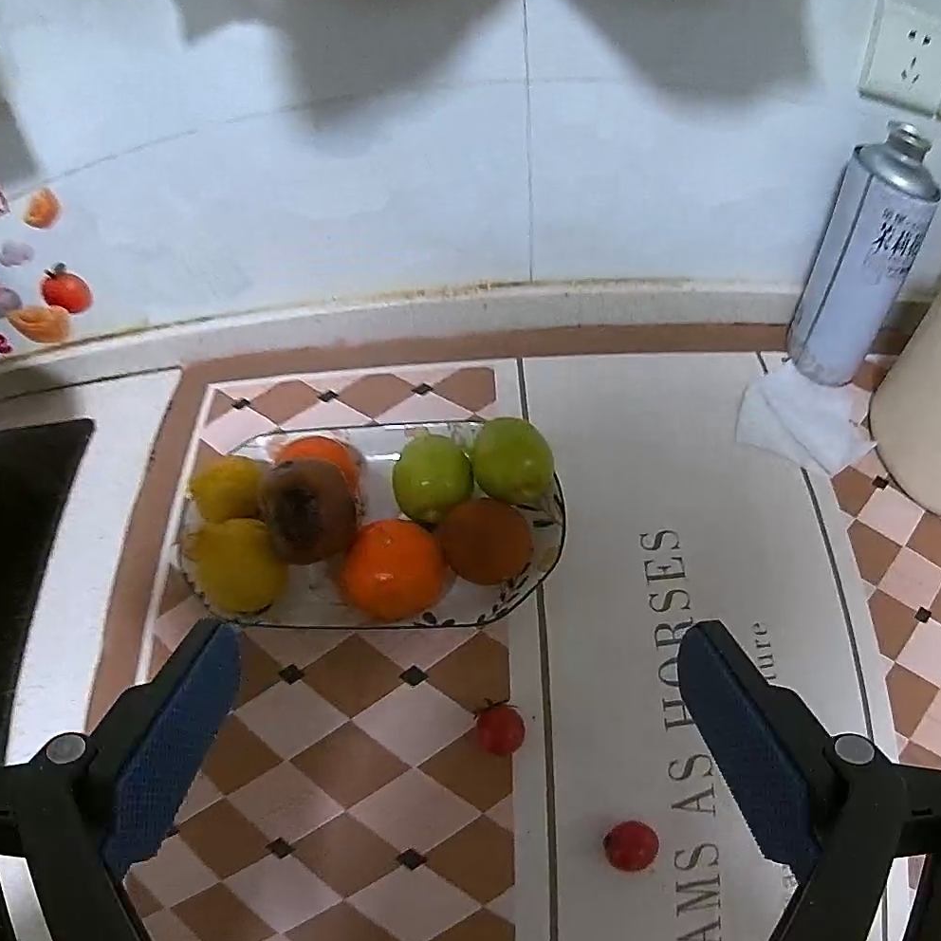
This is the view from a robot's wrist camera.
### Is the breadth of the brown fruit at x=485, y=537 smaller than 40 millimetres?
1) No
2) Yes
1)

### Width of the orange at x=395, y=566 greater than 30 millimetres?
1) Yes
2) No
1)

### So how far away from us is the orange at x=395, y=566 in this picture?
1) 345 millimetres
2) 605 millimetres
1)

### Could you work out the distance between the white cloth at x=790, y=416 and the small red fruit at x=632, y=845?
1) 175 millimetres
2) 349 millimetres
2)

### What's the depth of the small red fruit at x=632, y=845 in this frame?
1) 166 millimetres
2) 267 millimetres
2)

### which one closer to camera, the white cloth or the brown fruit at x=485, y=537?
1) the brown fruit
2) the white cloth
1)

